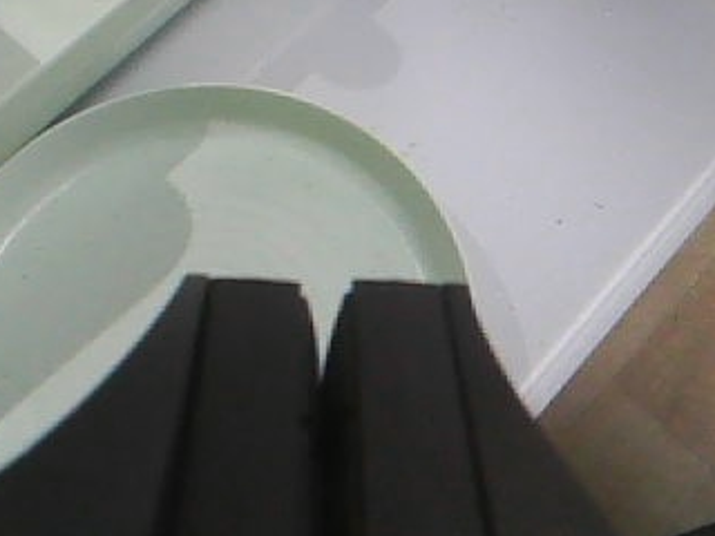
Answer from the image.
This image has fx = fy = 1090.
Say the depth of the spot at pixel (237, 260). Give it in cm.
Depth: 38.1 cm.
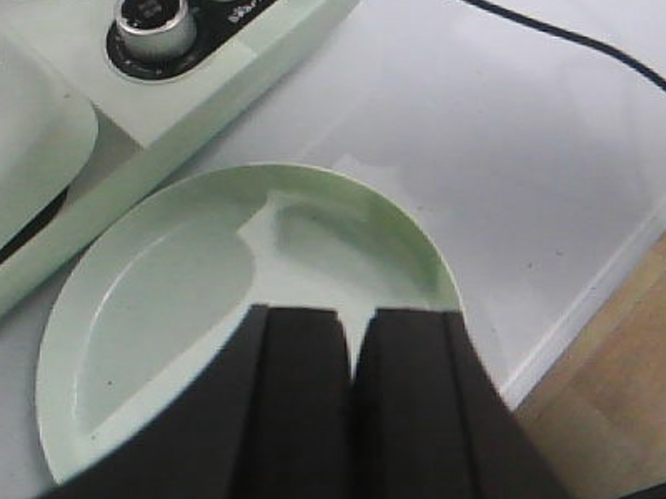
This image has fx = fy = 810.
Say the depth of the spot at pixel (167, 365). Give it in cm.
Depth: 37.0 cm.
